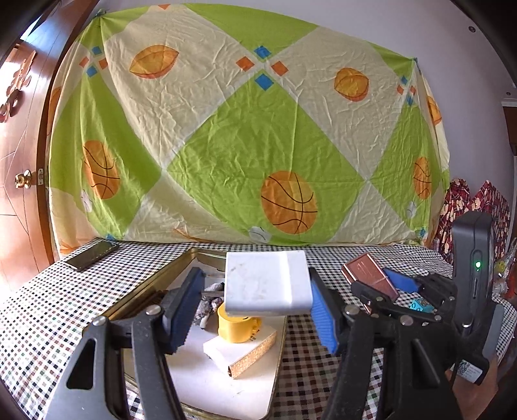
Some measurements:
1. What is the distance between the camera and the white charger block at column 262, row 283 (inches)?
4.0
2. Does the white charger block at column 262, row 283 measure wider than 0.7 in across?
Yes.
